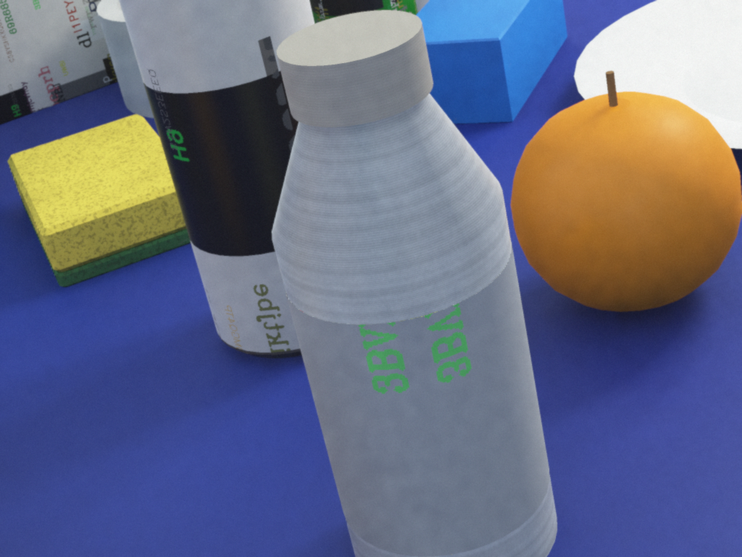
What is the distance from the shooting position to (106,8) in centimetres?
63.9

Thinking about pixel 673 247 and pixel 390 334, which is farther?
pixel 673 247

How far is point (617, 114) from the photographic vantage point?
14.92 inches

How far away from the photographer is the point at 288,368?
16.32 inches

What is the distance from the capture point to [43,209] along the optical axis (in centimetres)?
50.0

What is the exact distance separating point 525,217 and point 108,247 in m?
0.18

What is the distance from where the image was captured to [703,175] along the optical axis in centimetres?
37.0

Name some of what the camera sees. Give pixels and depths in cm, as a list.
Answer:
- sponge (100, 199): 49.7 cm

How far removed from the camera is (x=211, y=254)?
0.41 metres

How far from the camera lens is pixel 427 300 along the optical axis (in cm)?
27.1

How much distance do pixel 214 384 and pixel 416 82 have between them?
176 millimetres

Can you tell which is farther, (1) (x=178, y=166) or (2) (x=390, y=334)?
(1) (x=178, y=166)

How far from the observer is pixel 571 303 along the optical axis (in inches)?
16.34

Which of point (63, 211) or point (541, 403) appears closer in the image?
point (541, 403)

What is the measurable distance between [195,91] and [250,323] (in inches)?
3.04

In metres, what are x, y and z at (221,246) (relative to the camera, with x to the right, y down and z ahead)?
(-0.045, -0.010, 0.400)

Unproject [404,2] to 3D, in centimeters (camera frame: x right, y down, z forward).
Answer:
(1.5, -12.1, 58.8)

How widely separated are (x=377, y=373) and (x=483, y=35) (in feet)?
0.93
